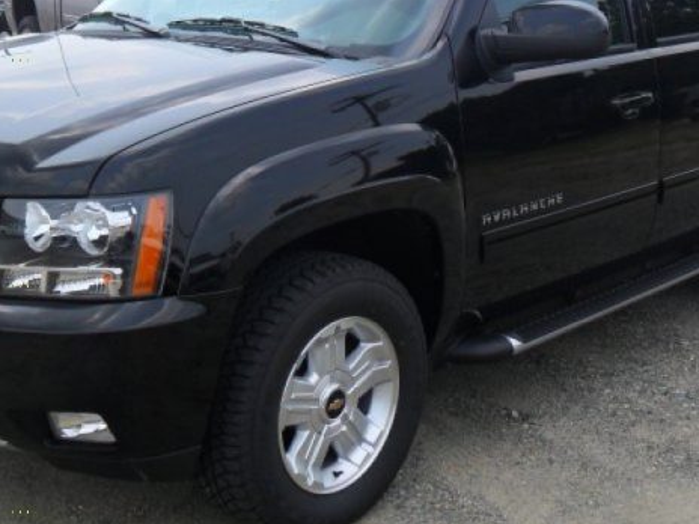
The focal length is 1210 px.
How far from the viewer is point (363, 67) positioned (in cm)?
371

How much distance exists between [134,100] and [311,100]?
19.7 inches

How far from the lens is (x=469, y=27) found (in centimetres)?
393

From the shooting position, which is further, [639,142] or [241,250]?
[639,142]

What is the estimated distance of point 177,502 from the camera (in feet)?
12.7

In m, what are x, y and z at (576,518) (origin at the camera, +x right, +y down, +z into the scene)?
(0.70, 0.80, 3.83)

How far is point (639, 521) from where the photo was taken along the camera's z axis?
3.82 meters

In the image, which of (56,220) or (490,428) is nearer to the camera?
(56,220)

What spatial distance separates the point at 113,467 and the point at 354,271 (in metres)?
0.88

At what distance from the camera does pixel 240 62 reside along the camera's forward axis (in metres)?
3.77

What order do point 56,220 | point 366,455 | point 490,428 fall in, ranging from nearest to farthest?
point 56,220, point 366,455, point 490,428

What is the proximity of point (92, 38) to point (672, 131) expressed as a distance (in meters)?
2.25

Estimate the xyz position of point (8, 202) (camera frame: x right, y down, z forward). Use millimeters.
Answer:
(-873, -152, 3071)

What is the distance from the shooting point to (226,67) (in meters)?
3.72

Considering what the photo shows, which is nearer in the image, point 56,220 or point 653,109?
point 56,220

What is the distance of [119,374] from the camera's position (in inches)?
120

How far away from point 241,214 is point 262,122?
29 centimetres

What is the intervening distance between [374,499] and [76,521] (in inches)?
36.3

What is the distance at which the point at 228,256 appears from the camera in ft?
10.3

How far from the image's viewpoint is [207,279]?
313 cm

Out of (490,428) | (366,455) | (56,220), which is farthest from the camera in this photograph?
(490,428)

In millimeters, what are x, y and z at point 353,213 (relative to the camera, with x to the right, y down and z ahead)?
(11, -141, 3476)

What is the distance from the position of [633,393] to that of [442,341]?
48.6 inches
